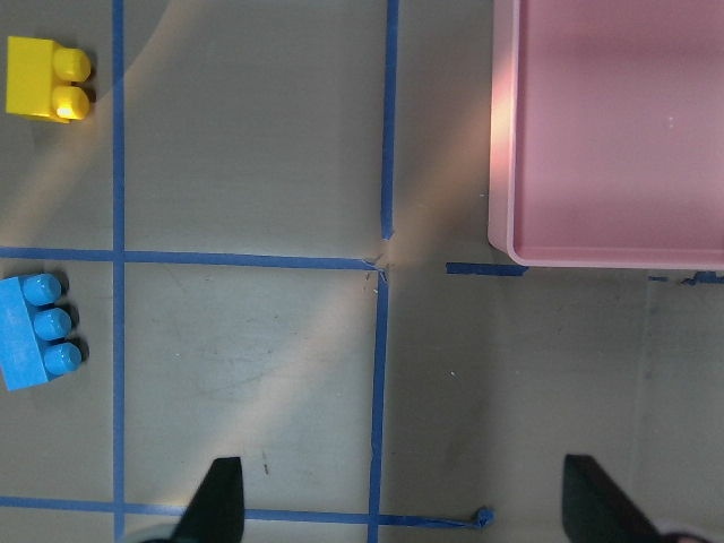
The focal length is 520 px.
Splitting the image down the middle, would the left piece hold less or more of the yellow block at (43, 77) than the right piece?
More.
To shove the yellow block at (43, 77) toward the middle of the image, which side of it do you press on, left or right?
Left.
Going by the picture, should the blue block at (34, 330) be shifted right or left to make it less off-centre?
Right.
